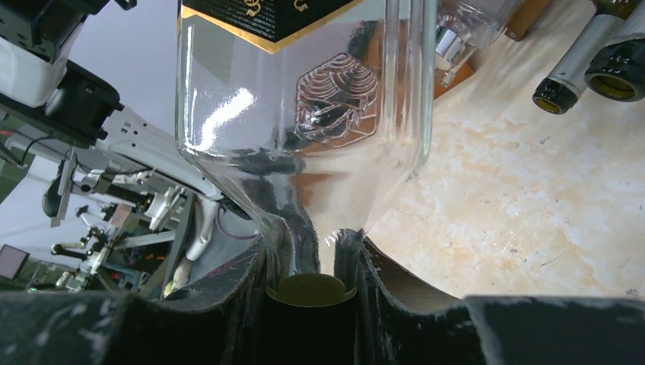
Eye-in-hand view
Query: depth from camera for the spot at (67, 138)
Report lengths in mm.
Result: 426 mm
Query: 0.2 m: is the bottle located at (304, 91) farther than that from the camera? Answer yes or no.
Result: No
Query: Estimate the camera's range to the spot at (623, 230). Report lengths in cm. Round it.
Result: 25 cm
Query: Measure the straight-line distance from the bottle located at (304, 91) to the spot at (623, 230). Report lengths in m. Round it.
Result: 0.30 m
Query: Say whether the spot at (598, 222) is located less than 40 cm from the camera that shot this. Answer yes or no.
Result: Yes
